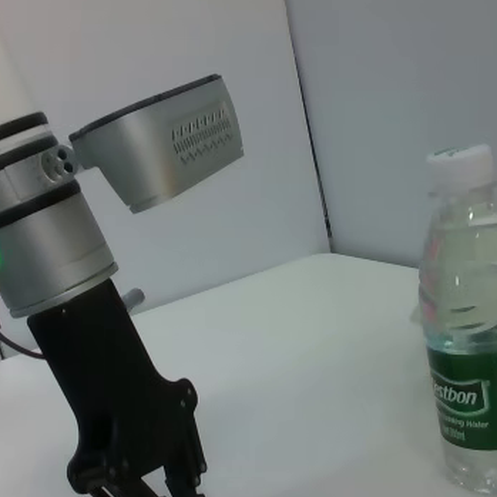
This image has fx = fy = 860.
(1) Could you tell me the width of the bottle cap at x=460, y=170, in inches? No need to be exact. Leave out the unit.
Solution: 1
(2) Estimate depth: the bottle cap at x=460, y=170. Use inches. No need to be exact. Leave out the unit.
Solution: 16
